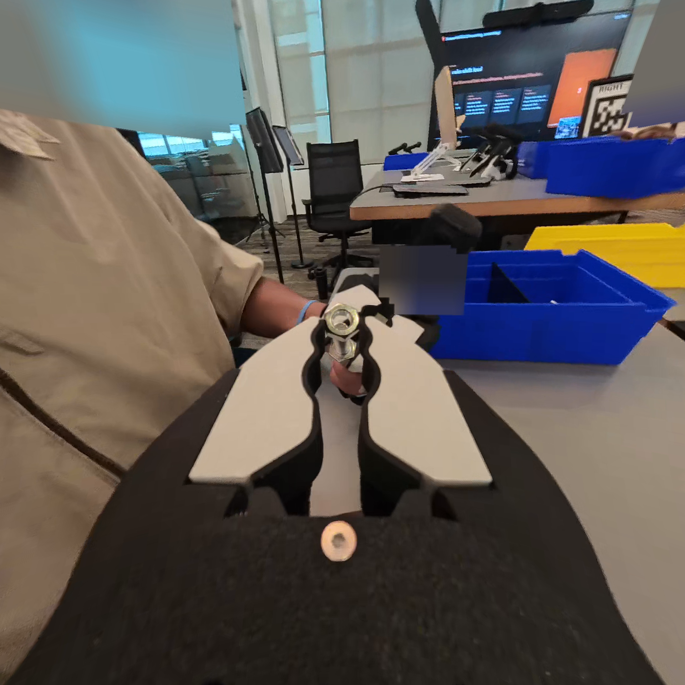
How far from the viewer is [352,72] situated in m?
3.914

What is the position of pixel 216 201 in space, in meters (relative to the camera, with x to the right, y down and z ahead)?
(-1.837, -2.060, 4.185)

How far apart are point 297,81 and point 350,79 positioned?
76.8 centimetres

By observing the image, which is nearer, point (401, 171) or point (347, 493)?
point (347, 493)

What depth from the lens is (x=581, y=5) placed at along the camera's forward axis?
2459mm

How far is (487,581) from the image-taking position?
4.5 centimetres

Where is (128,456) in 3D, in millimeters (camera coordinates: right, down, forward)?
(-194, 103, 260)

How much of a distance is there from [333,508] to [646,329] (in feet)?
1.437

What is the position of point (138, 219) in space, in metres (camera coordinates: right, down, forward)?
(-0.213, -0.129, 0.300)

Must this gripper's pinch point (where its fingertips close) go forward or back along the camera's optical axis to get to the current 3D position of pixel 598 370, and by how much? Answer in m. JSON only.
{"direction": "forward", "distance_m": 0.256}

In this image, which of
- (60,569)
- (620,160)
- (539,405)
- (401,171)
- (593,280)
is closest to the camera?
(60,569)

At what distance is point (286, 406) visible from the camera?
8.0cm

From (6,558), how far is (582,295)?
714 millimetres

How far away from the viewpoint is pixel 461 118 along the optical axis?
1.770 metres

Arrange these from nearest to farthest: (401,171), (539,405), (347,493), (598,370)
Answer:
1. (347,493)
2. (539,405)
3. (598,370)
4. (401,171)

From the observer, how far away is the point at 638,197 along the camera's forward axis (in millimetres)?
602

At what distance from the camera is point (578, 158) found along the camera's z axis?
644 millimetres

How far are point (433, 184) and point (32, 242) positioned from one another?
984 mm

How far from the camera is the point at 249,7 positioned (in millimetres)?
3487

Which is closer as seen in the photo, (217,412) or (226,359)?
(217,412)

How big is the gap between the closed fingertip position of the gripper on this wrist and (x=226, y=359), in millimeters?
298

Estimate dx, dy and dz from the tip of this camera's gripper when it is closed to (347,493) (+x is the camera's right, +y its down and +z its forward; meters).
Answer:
(0.005, 0.157, 0.139)

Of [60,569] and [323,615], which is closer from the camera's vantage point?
[323,615]

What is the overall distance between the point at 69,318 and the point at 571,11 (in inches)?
167.57

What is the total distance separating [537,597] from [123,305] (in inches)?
13.05

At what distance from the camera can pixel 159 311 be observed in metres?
0.307

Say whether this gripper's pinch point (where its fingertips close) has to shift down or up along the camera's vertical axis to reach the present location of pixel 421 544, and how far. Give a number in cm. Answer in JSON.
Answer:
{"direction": "down", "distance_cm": 4.4}
